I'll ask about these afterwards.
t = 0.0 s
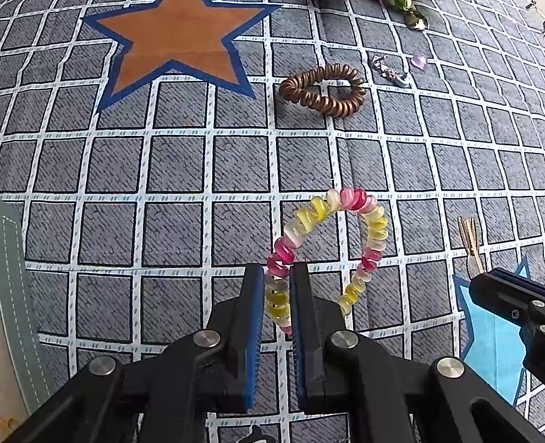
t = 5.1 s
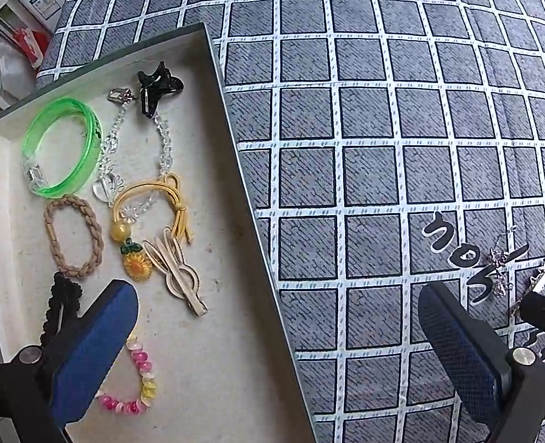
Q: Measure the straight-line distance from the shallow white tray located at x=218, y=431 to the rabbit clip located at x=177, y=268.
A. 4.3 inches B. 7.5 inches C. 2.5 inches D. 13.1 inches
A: A
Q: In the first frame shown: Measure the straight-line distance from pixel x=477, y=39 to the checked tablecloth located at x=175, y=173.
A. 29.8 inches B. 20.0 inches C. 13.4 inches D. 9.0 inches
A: C
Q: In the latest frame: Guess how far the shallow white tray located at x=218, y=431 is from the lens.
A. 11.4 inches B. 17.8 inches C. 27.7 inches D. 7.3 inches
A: D
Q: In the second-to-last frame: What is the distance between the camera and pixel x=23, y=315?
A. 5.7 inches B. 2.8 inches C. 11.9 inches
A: A
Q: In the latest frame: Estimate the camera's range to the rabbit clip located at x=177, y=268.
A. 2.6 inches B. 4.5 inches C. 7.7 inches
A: C
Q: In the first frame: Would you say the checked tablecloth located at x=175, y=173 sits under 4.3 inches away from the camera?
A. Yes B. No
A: B
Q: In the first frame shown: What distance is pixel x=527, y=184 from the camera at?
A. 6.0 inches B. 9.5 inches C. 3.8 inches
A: B
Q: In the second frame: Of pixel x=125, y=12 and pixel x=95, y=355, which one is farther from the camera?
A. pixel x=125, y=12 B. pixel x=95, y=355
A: A
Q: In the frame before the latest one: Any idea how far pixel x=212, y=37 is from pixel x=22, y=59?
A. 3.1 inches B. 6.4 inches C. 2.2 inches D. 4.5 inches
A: B
